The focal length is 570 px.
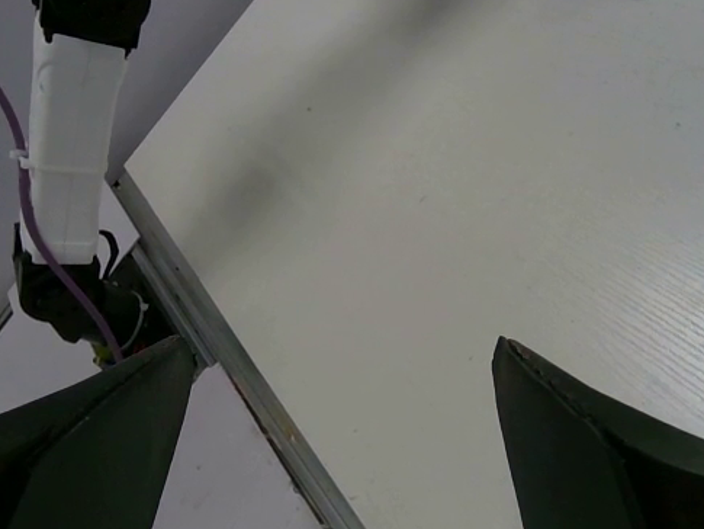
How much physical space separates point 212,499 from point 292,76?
1.462 ft

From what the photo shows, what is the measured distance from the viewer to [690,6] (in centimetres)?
39.8

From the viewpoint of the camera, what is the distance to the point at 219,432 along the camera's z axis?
48.9cm

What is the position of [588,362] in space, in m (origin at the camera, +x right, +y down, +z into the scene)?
(0.144, 0.060, 0.339)

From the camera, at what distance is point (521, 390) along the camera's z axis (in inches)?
4.85

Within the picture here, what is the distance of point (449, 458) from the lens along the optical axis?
1.207 ft

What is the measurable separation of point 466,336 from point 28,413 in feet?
1.094

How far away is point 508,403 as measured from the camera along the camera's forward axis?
0.441 feet

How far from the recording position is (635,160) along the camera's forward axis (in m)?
0.375

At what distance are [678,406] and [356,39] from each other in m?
0.467

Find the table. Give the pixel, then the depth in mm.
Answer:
(482, 148), 450 mm

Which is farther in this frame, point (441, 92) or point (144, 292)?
point (144, 292)

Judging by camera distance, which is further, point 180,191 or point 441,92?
point 180,191

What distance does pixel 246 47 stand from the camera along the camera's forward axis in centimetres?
73.0

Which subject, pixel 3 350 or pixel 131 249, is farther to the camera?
pixel 3 350

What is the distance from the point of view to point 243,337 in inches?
20.71

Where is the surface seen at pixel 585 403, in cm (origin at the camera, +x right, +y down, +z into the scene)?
(4.0, 2.4, 9.6)

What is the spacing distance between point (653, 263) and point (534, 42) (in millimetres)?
220
